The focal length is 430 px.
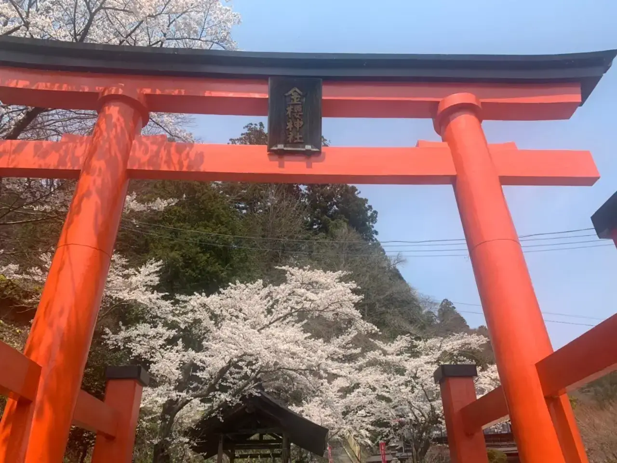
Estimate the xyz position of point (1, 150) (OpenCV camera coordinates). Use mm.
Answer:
(-2562, -674, 3553)

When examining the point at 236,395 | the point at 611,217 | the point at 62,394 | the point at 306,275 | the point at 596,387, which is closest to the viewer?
the point at 611,217

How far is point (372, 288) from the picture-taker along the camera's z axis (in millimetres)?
20250

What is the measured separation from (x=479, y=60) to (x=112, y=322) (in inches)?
433

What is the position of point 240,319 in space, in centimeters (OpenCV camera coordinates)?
(-136, 176, 850)

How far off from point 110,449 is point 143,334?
6081mm

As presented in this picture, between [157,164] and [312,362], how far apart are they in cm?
556

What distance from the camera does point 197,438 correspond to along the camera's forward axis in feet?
25.5

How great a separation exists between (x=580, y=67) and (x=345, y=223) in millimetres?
20242

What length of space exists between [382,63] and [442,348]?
9.94 meters

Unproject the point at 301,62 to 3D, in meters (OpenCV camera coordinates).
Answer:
(-0.06, -1.62, 4.09)

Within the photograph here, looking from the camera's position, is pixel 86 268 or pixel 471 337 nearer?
pixel 86 268

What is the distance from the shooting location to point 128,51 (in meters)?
3.92

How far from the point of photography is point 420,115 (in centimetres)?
433

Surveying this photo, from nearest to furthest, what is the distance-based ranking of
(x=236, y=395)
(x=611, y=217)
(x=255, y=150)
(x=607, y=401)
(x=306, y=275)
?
1. (x=611, y=217)
2. (x=255, y=150)
3. (x=236, y=395)
4. (x=306, y=275)
5. (x=607, y=401)

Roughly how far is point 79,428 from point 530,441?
28.4 ft

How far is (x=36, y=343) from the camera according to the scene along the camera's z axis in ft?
9.16

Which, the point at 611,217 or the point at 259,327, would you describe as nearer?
the point at 611,217

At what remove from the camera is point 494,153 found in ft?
12.7

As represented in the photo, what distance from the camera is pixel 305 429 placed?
7.33 m

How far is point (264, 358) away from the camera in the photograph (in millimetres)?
7570

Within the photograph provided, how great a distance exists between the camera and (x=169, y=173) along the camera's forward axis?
147 inches
